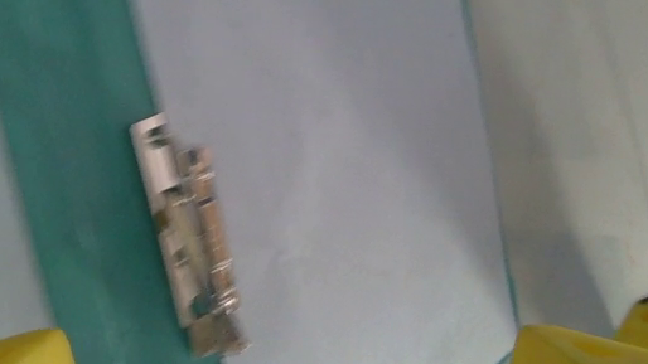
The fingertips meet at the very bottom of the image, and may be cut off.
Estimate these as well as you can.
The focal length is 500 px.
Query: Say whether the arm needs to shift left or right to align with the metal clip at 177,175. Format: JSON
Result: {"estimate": "left"}
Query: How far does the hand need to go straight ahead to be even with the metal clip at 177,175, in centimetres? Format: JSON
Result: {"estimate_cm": 10.5}
